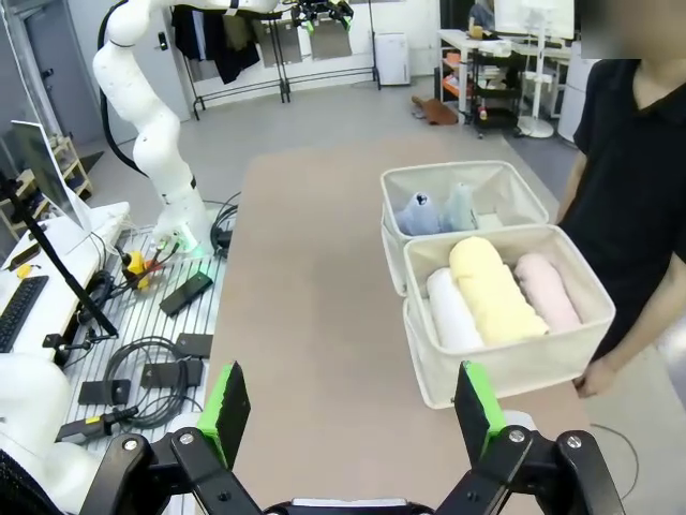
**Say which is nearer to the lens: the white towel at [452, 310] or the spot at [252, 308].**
The white towel at [452, 310].

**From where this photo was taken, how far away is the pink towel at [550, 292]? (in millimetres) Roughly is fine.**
571 mm.

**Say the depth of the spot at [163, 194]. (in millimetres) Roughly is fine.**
986 mm.

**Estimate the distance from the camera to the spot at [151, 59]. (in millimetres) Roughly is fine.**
3523 mm.

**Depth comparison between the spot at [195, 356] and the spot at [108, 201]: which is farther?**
The spot at [108, 201].

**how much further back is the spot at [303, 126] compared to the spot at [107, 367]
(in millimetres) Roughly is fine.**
2630 mm.

